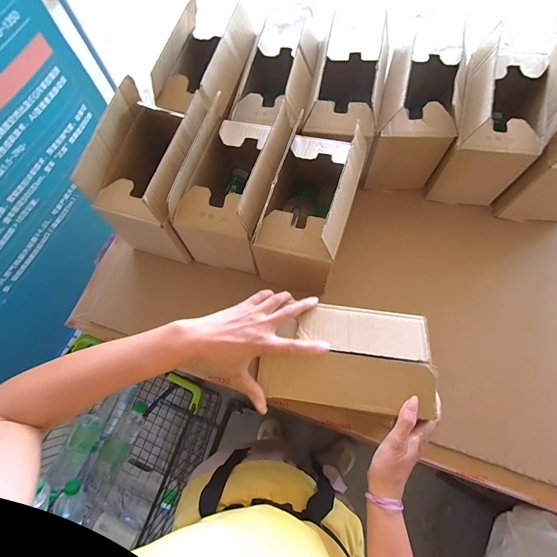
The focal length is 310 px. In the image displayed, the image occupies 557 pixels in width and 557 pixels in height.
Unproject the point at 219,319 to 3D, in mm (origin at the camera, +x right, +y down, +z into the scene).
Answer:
(-74, 51, 390)

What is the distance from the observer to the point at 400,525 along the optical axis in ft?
1.11

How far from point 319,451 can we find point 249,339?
3.375 feet

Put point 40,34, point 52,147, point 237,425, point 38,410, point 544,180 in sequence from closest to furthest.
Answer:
point 38,410, point 544,180, point 40,34, point 52,147, point 237,425

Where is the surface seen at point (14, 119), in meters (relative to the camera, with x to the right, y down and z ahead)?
(-0.557, -0.335, 0.659)

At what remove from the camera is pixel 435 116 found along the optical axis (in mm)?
534

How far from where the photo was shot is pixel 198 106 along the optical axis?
51.1 cm

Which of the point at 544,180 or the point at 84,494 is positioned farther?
the point at 84,494

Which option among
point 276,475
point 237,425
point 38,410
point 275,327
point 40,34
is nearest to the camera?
point 38,410

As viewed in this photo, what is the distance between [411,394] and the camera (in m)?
0.39

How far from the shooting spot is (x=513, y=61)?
565mm

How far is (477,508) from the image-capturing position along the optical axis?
1065 millimetres

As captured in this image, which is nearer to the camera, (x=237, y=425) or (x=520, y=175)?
(x=520, y=175)

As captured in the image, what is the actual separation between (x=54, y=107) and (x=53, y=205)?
0.23m

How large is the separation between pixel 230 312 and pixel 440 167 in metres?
0.49

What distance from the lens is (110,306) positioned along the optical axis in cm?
63.4

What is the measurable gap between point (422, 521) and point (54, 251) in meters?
1.49

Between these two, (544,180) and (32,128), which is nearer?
(544,180)

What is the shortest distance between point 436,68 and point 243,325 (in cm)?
60.4

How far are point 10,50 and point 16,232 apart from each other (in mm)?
376

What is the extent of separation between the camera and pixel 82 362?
12.93 inches

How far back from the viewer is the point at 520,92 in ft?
1.89

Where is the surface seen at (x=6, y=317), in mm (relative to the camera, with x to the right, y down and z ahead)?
(-698, 99, 801)
